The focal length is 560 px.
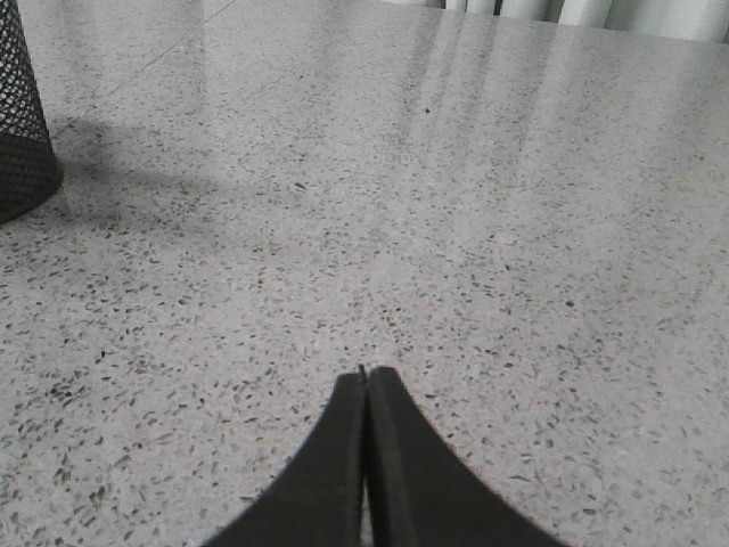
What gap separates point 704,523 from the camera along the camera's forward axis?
146 mm

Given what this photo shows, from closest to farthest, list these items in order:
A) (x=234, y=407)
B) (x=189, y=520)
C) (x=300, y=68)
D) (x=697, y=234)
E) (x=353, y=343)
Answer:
1. (x=189, y=520)
2. (x=234, y=407)
3. (x=353, y=343)
4. (x=697, y=234)
5. (x=300, y=68)

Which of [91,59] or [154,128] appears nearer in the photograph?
[154,128]

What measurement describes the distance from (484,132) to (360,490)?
0.926 ft

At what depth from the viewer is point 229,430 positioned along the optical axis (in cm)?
15.5

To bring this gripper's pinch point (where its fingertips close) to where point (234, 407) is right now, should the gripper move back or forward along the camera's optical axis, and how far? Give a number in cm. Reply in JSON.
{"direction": "forward", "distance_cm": 4.4}

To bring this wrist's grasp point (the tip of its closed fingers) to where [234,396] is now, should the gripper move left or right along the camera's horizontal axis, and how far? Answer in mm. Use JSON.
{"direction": "left", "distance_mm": 40}

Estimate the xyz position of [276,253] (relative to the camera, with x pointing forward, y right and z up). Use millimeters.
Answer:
(219, -36, 3)

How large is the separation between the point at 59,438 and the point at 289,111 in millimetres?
224

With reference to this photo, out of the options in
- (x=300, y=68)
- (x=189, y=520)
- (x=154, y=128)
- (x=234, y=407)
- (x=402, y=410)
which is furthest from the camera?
(x=300, y=68)

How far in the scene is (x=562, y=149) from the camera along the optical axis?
31.8 centimetres

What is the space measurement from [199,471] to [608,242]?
7.51 inches

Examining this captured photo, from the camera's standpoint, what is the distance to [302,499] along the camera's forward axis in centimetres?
7.0

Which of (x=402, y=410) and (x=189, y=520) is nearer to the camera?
(x=402, y=410)

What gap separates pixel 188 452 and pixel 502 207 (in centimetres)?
17.5

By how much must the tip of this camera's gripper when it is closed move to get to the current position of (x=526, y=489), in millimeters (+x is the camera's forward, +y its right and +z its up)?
(32, 41, -29)

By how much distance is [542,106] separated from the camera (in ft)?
1.205

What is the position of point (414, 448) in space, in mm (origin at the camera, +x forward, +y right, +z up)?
(83, 7, -28)

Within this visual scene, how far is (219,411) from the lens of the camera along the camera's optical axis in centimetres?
16.0

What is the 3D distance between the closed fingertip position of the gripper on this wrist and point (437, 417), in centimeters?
5.3

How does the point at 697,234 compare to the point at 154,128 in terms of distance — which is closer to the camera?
the point at 697,234

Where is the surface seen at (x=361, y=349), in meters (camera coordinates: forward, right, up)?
(0.183, -0.002, -0.029)

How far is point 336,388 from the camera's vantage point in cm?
10.5

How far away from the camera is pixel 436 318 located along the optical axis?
198 mm

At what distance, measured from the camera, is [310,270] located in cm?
21.2

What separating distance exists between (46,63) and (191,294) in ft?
0.795
